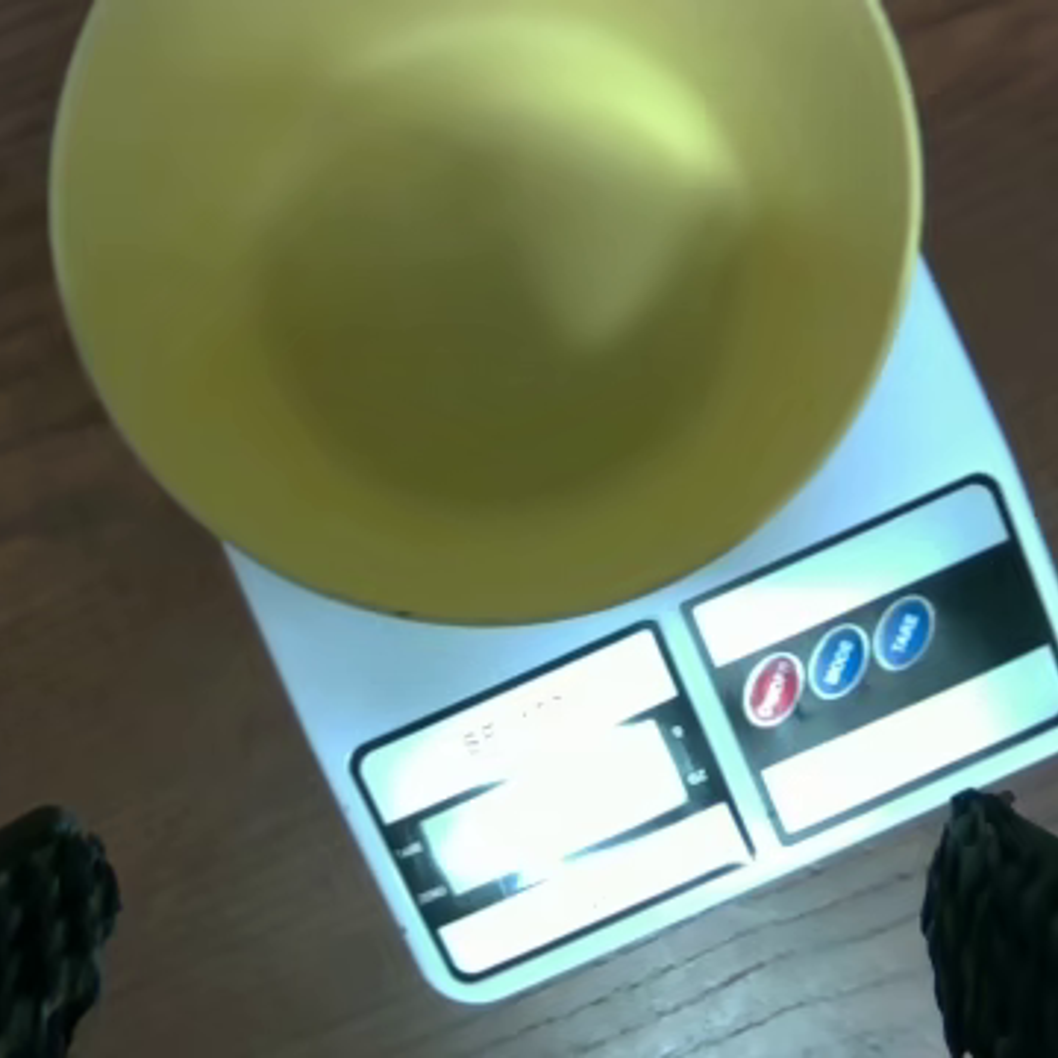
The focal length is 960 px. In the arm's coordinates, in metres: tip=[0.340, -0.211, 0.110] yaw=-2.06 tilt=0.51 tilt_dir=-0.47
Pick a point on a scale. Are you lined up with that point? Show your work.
Scale: at (959, 365)
Spot straight below the gripper: (523, 724)
Error right in the image ≈ 0.086 m
Error up in the image ≈ 0.072 m
Image right, in the arm's axes = (cos(yaw), sin(yaw)) = (cos(-2.06), sin(-2.06)) = (-0.470, -0.883)
Image up, in the arm's axes = (-sin(yaw), cos(yaw)) = (0.883, -0.470)
Move = error right × image right + error up × image up = 0.086 × (-0.470, -0.883) + 0.072 × (0.883, -0.470) = (0.023, -0.110) m
Target = tip + move = (0.340, -0.211) + (0.023, -0.110) = (0.363, -0.321) m
Distance to move = √(0.023² + (-0.110)²) = 0.112 m
Lined up (within 0.02 m)? 0.112 ≥ 0.02, so no
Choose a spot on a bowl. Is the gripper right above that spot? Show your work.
Bowl: at (492, 280)
Spot straight below the gripper: (523, 724)
Error right in the image ≈ -0.007 m
Error up in the image ≈ 0.083 m
Image right, in the arm's axes = (cos(yaw), sin(yaw)) = (cos(-2.06), sin(-2.06)) = (-0.470, -0.883)
Image up, in the arm's axes = (-sin(yaw), cos(yaw)) = (0.883, -0.470)
Move = error right × image right + error up × image up = -0.007 × (-0.470, -0.883) + 0.083 × (0.883, -0.470) = (0.077, -0.033) m
Target = tip + move = (0.340, -0.211) + (0.077, -0.033) = (0.417, -0.244) m
Distance to move = √(0.077² + (-0.033)²) = 0.084 m
Lined up (within 0.02 m)? 0.084 ≥ 0.02, so no
